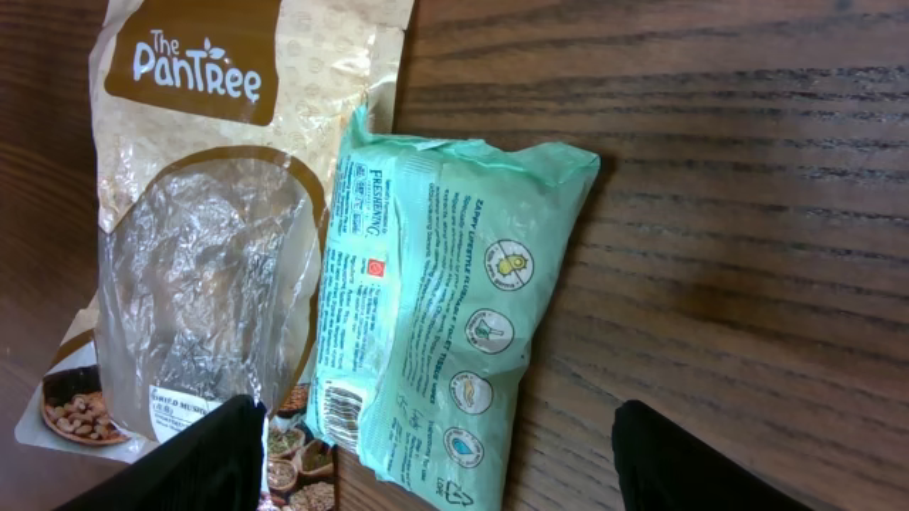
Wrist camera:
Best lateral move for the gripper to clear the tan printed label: right.
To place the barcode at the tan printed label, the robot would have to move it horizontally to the left in the image.
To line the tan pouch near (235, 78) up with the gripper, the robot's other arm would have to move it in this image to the right.
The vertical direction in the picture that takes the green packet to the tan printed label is up.
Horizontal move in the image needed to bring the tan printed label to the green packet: right.
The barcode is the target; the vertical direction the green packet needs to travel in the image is down.
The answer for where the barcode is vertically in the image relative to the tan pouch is down.
